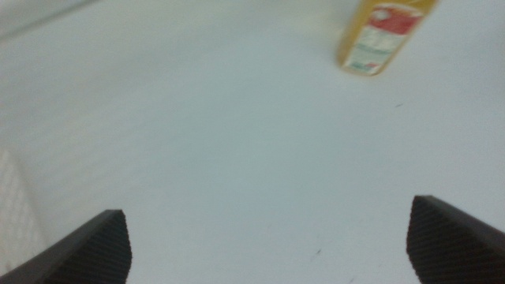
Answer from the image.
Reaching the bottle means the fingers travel 4.8 inches right, 2.1 inches up and 10.0 inches forward.
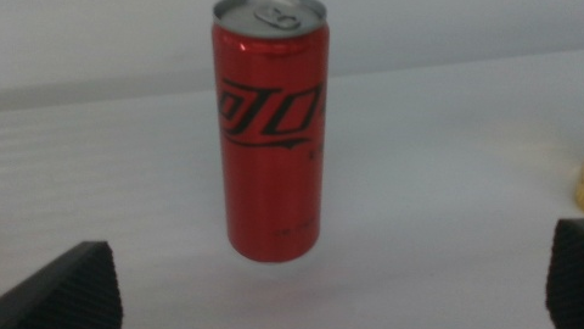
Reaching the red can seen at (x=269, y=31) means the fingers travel 0.8 inches left, 1.0 inches up and 5.6 inches forward.
